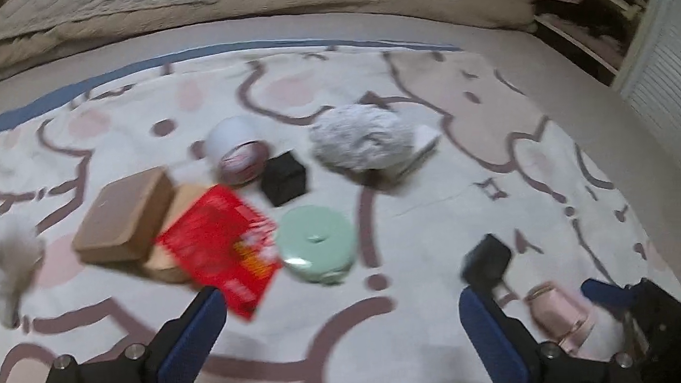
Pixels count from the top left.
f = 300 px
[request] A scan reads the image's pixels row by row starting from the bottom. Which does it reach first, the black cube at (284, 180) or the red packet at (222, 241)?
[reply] the red packet
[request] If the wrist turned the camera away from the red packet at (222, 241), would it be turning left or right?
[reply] right
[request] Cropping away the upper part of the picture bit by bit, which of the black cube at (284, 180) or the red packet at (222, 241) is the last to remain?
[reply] the red packet
